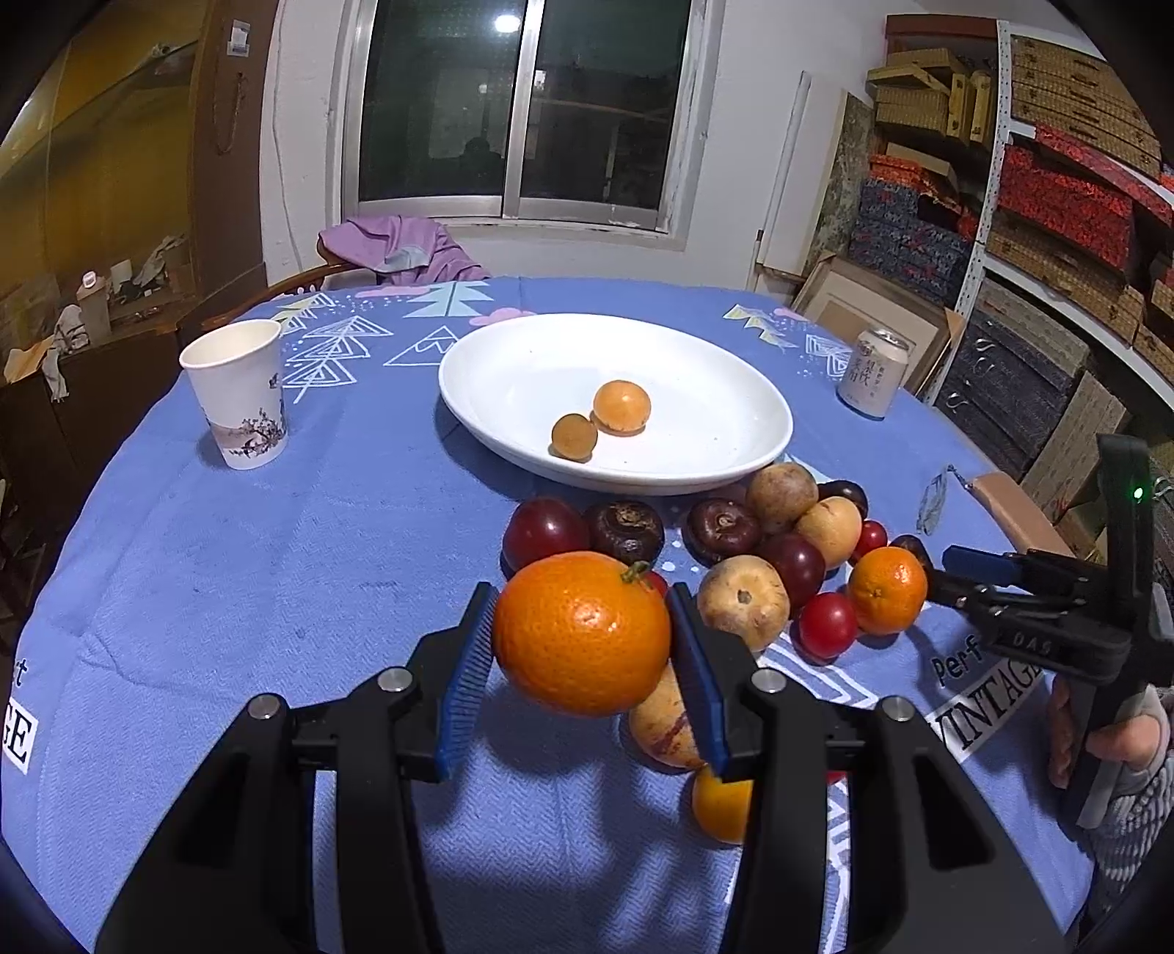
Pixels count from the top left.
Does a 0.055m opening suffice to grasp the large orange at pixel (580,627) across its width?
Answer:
yep
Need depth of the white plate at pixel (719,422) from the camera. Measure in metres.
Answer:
0.34m
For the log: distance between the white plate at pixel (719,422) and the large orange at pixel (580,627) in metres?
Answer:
0.28m
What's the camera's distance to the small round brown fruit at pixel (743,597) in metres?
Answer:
0.18m
